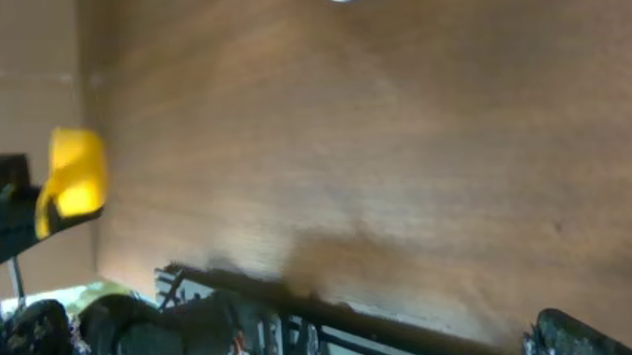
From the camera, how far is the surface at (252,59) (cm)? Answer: It's about 47.9 cm away.
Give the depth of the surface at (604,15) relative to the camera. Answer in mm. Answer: Looks like 243 mm.
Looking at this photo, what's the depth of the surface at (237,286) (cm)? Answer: It's about 53.9 cm away.
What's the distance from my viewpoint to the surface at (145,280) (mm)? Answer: About 750 mm.
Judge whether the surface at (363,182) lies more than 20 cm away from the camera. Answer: yes
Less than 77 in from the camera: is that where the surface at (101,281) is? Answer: yes
